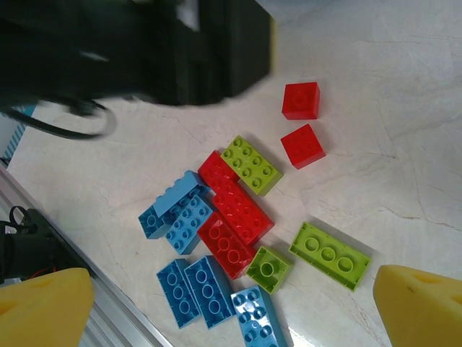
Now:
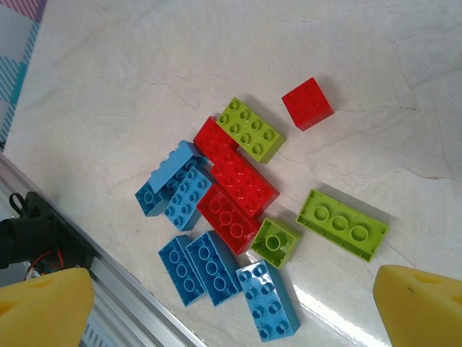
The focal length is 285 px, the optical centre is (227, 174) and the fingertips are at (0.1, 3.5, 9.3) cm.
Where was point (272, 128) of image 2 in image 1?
[271, 165]
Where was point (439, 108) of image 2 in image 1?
[415, 158]
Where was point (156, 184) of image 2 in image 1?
[160, 209]
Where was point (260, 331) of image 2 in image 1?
out of view
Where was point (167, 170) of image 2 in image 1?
[171, 197]
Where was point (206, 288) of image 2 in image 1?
[201, 311]
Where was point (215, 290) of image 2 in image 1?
[209, 313]
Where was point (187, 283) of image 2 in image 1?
[182, 305]
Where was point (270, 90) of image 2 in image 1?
[270, 131]
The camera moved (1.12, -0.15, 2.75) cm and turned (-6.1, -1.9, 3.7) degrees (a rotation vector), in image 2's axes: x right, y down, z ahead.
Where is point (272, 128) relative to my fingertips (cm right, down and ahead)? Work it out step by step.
Match in image 1: (271, 165)
Lens distortion: small
Without the rotation = (271, 165) rotated by (6.1, 1.9, -3.7) degrees = (280, 131)
Parallax in x = 280 - 272 = 8 px, too small to triangulate
Depth by eye: about 25.3 cm
Right of the camera = (x - centre x) * depth / focal length = (272 - 227) * 25.3 / 285 = 4.0 cm
Down from the camera = (y - centre y) * depth / focal length = (128 - 174) * 25.3 / 285 = -4.1 cm
Offset = (right, down, depth) - fingertips = (4.0, -4.1, 25.3) - (0.1, 3.5, 9.3) = (3.9, -7.6, 16.0) cm
If I closed now, would that point be between the fingertips? no
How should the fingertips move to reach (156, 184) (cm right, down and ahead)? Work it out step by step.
Match in image 1: (160, 209)
Lens distortion: small
Without the rotation = (160, 209) rotated by (6.1, 1.9, -3.7) degrees = (172, 182)
Parallax in x = 172 - 156 = 16 px
Pixels from centre = 172 - 227 = -55 px
Depth = (focal length * move right - pixels from centre * move ahead) / parallax = (285 * 1.12 - (-55) * 2.75) / 16 = (319.2 - (-151.25)) / 16 = 470.45 / 16 = 29.4 cm
Right of the camera = (x - centre x) * depth / focal length = (156 - 227) * 29.4 / 285 = -7.3 cm
Down from the camera = (y - centre y) * depth / focal length = (184 - 174) * 29.4 / 285 = 1.0 cm
Offset = (right, down, depth) - fingertips = (-7.3, 1.0, 29.4) - (0.1, 3.5, 9.3) = (-7.4, -2.5, 20.1) cm
If I closed now, would that point be between the fingertips? no
